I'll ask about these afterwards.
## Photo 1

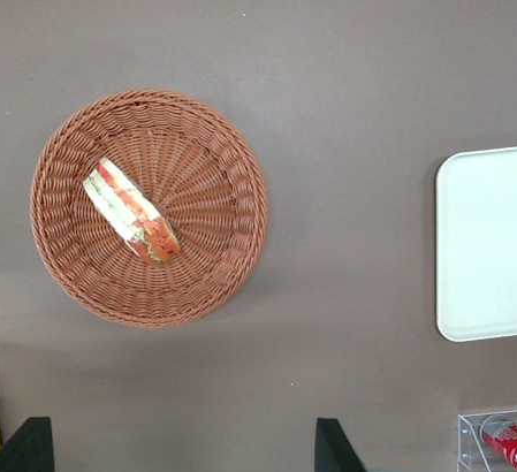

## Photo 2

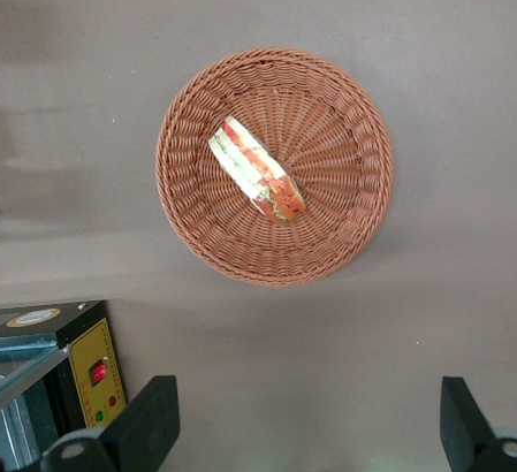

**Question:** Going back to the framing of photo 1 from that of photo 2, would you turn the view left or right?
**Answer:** right

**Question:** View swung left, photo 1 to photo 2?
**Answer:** yes

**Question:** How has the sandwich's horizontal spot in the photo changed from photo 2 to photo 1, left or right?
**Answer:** left

